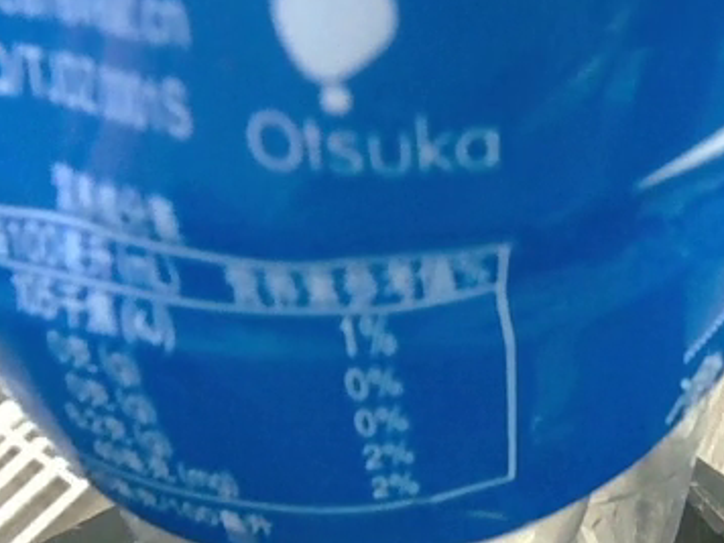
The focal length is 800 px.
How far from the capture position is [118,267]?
5.9 cm

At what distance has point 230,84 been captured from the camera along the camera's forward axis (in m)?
0.052

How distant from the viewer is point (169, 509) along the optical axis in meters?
0.071

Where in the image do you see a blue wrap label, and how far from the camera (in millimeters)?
(432, 259), 57 millimeters

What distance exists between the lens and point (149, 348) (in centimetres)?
6.2

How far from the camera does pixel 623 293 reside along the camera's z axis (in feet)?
0.196

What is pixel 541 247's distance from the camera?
0.057 metres

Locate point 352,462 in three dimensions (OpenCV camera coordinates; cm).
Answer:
(-0.1, 1.6, 6.5)

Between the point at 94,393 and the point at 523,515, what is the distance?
0.038m

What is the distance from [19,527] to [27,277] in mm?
354

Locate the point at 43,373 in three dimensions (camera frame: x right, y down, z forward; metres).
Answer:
(-0.025, 0.008, 0.066)

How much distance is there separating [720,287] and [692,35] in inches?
0.82

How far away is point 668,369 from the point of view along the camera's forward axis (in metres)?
0.064

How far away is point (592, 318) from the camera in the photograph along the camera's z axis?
6.0cm
